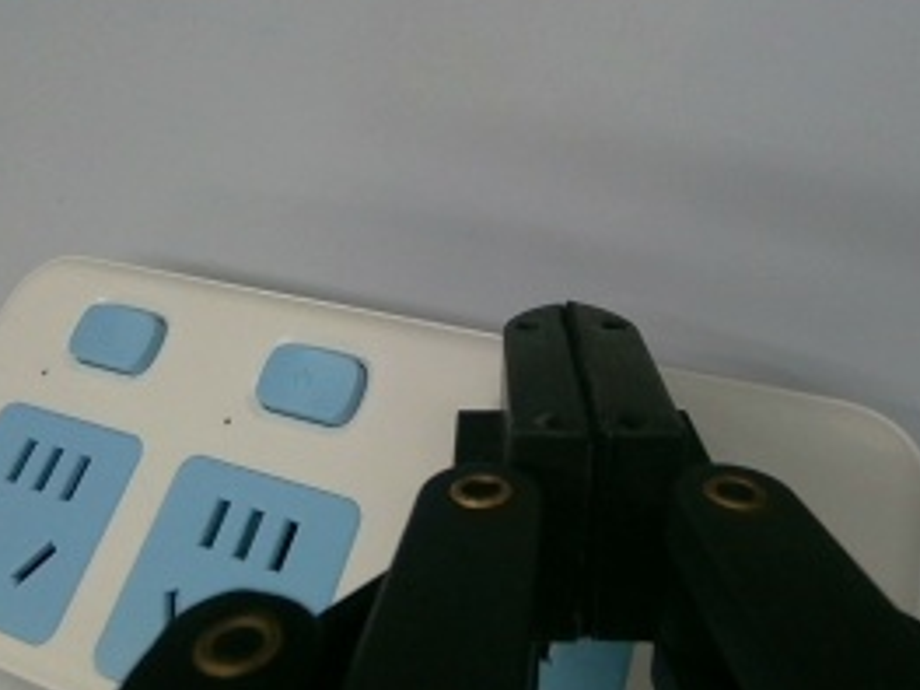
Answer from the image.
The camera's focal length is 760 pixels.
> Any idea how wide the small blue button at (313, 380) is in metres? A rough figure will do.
Approximately 0.01 meters
